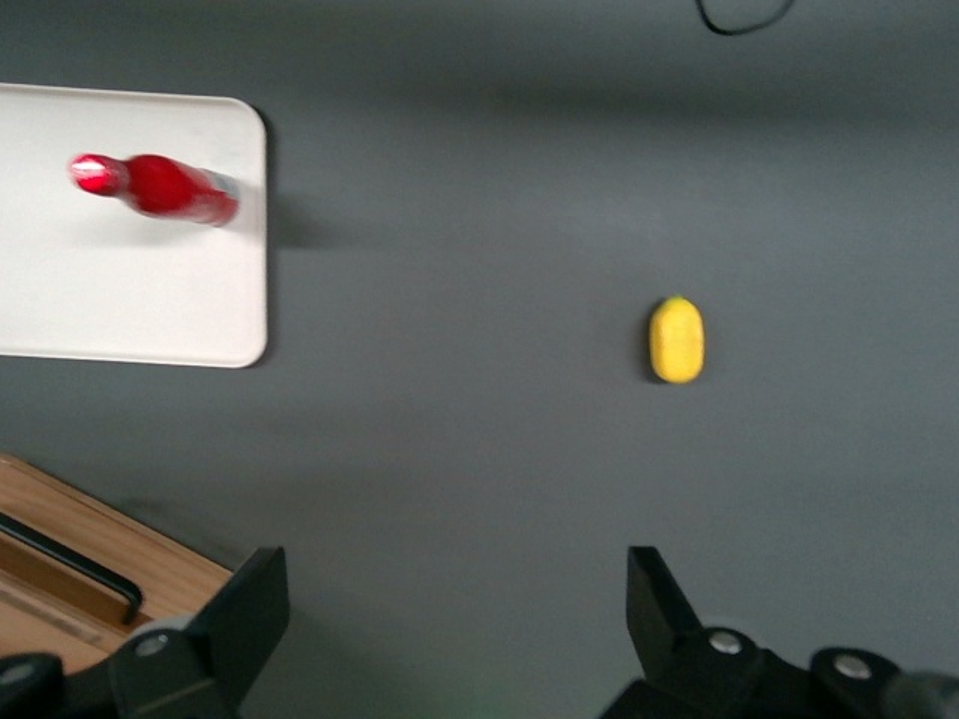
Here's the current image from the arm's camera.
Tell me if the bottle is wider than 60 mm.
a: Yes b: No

b

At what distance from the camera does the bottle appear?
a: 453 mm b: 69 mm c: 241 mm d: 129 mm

a

